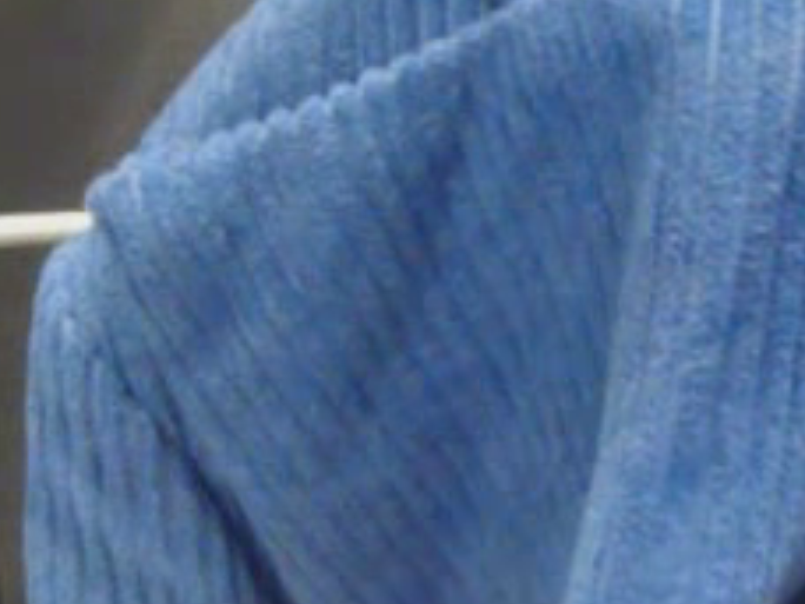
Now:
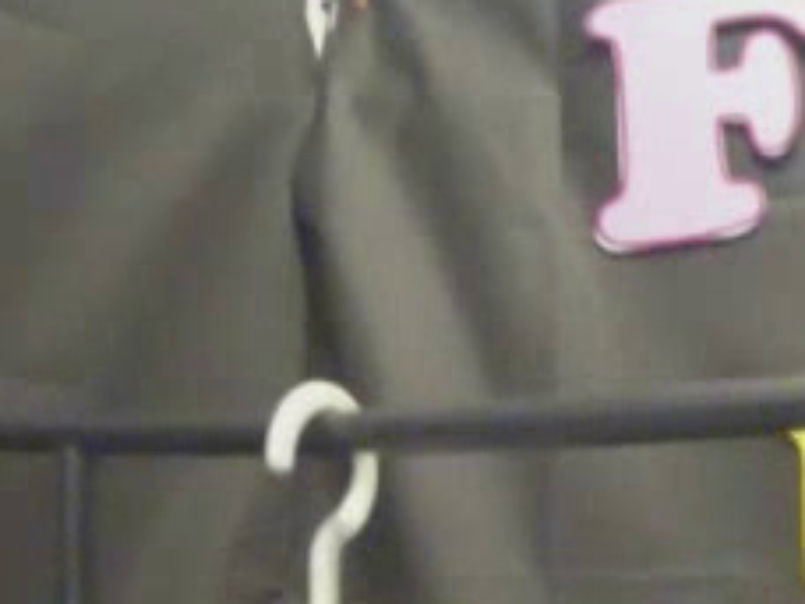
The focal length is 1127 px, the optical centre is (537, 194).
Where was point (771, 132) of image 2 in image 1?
out of view
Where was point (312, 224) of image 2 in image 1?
out of view
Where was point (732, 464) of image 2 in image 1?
out of view
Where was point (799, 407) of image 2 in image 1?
out of view
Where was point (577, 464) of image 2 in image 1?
out of view
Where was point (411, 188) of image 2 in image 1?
out of view
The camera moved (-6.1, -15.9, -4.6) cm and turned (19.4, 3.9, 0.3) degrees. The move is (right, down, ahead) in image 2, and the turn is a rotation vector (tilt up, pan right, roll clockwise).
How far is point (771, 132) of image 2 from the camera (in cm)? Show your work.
Match in image 1: out of view, so can't triangulate
Depth ≈ 104.8 cm
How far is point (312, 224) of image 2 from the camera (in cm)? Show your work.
Match in image 1: out of view, so can't triangulate
Depth ≈ 124.7 cm
